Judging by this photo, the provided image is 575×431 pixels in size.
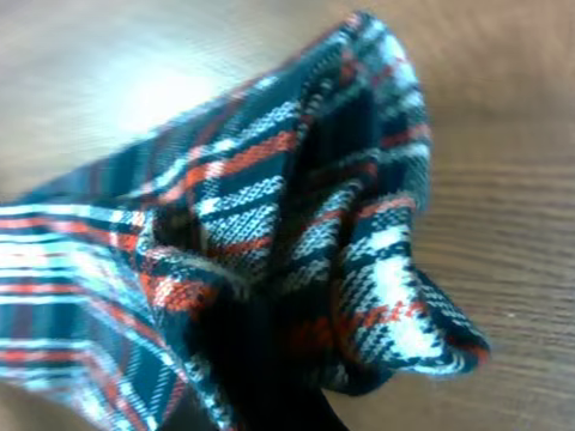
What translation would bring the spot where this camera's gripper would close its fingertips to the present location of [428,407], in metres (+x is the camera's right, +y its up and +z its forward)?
(0.058, -0.034, 0.048)

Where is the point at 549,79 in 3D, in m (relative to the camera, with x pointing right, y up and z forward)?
(0.075, 0.039, 0.116)

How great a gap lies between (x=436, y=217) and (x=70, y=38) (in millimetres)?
212

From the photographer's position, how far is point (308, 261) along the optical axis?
9.4 cm

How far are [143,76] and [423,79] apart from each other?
131 millimetres

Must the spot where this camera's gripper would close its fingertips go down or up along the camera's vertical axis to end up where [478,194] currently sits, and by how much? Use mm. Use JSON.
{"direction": "up", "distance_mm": 41}

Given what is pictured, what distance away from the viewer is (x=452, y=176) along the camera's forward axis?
0.131 metres

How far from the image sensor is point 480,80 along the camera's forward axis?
0.124 meters

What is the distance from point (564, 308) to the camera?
0.121 m

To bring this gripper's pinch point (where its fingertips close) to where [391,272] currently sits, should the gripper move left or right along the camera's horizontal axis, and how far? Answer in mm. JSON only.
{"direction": "right", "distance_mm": 30}

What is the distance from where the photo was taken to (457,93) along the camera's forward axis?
12.7 cm

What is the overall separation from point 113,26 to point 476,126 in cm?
17.7

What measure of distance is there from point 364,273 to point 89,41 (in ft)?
0.653

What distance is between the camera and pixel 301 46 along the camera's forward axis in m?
0.148

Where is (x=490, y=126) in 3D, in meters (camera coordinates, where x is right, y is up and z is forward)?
(0.062, 0.028, 0.124)

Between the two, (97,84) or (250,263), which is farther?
(97,84)

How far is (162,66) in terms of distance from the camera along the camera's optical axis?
0.180 meters

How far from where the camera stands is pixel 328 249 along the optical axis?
0.093 m

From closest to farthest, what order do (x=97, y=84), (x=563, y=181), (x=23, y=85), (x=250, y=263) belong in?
(x=250, y=263)
(x=563, y=181)
(x=97, y=84)
(x=23, y=85)

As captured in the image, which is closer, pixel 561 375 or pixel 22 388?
pixel 561 375

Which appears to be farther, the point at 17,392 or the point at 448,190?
the point at 17,392

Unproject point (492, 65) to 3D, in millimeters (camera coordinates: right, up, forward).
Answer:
(62, 46, 122)

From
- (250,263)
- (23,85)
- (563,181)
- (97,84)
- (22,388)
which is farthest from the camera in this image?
(22,388)

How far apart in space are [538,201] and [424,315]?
6.4 centimetres

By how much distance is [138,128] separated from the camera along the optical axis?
19.2cm

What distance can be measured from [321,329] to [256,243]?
2.6cm

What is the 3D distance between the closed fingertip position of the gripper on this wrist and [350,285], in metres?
0.029
